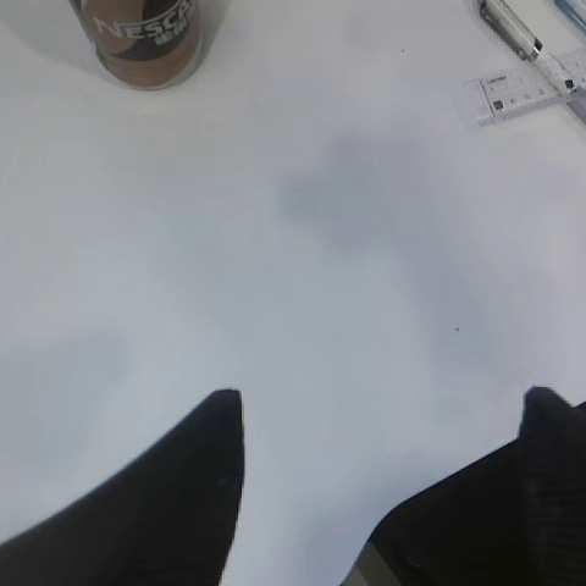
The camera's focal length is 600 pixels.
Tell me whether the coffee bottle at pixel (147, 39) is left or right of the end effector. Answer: left
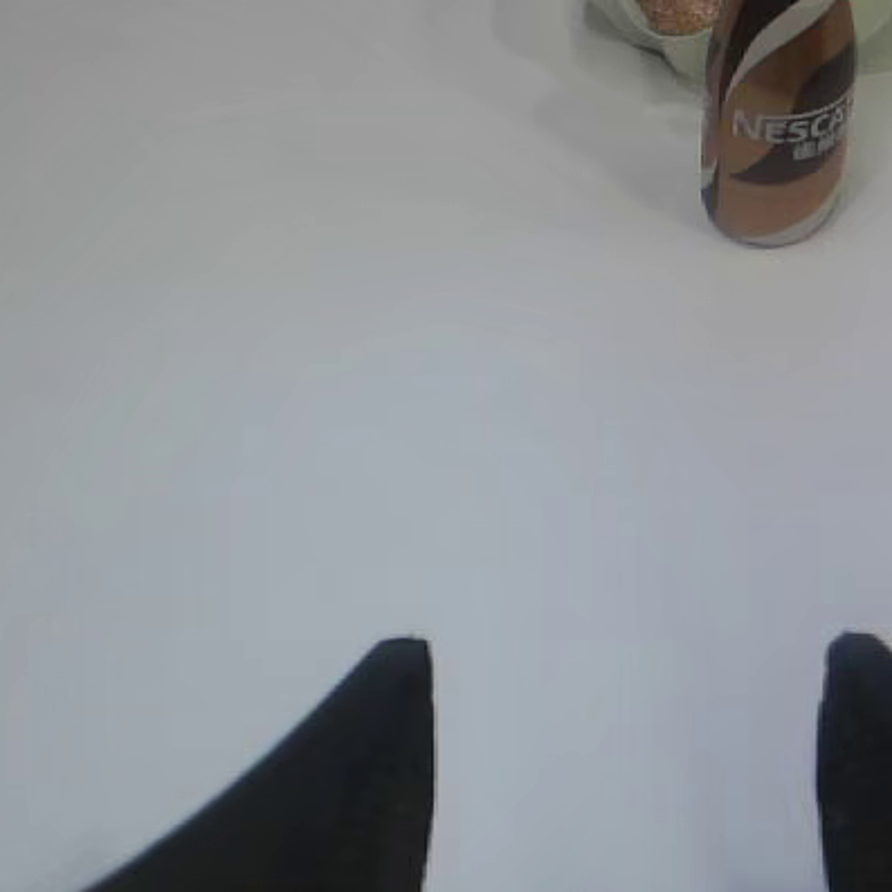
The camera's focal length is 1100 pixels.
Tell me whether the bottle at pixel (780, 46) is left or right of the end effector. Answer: right
